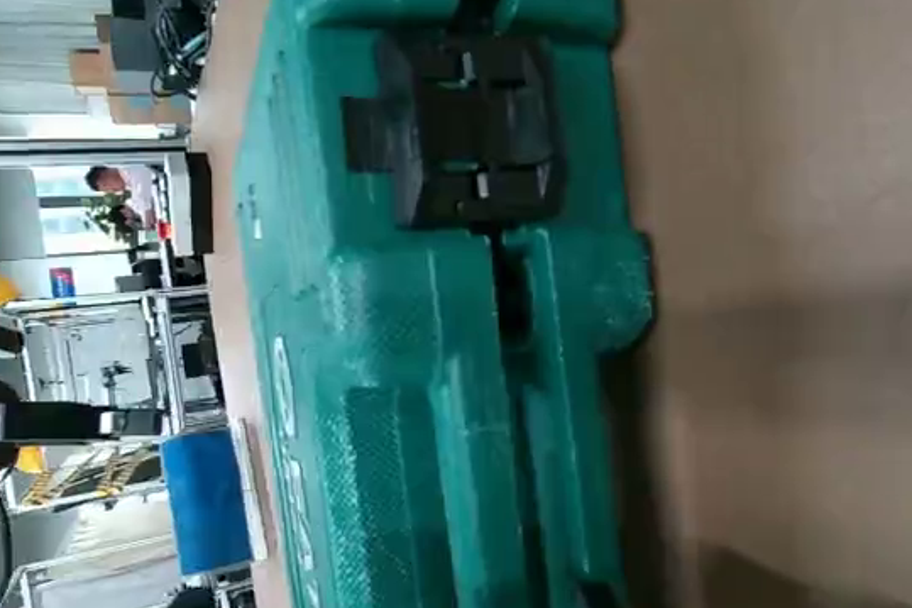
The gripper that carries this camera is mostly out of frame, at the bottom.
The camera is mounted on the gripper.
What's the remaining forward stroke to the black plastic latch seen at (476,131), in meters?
around 0.014m
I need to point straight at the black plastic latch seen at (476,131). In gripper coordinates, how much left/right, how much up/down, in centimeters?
1.8cm right and 10.9cm up
